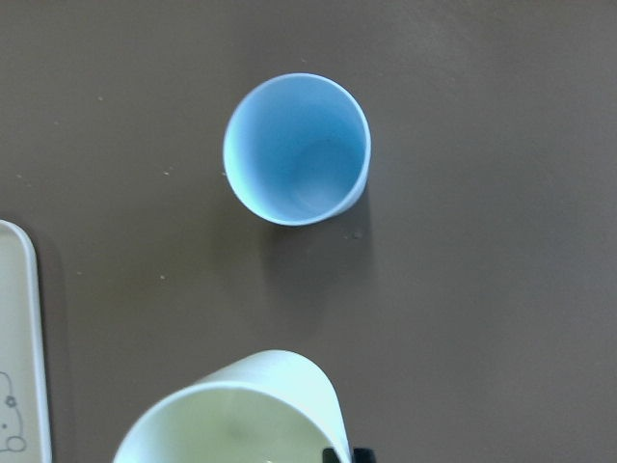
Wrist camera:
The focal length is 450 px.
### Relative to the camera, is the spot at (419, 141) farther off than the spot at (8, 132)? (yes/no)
no

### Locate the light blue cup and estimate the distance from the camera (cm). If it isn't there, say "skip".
(296, 149), 32 cm

